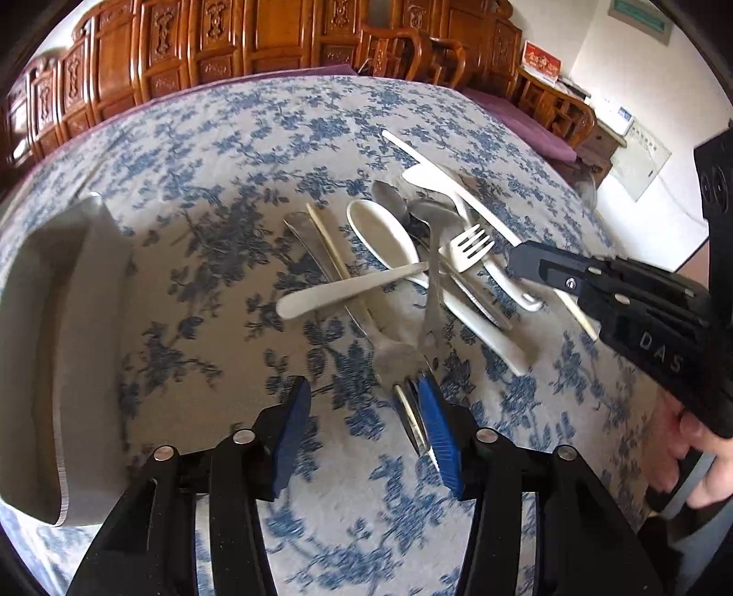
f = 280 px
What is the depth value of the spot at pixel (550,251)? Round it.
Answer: About 12 centimeters.
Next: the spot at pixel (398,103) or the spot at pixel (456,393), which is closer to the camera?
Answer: Closer: the spot at pixel (456,393)
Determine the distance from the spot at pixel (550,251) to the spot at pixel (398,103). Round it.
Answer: That's roughly 38 centimeters.
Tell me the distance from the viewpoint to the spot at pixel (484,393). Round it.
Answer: I'd estimate 15 centimeters.
